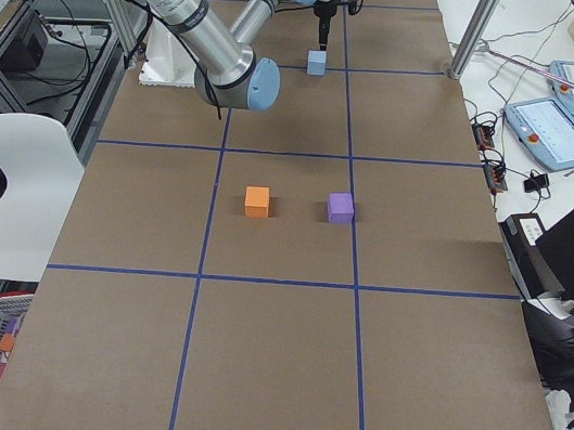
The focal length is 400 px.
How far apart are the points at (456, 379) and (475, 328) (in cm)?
12.9
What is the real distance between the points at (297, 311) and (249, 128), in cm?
59.5
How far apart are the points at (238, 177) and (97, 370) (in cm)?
59.2
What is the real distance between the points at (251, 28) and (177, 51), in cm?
41.4
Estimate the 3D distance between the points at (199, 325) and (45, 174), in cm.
106.4
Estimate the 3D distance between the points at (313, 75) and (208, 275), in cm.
79.8
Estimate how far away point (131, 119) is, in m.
1.314
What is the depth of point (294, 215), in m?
1.117
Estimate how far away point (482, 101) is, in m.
1.510
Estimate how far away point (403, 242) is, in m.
1.069
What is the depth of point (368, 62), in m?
1.482
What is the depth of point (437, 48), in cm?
152.9
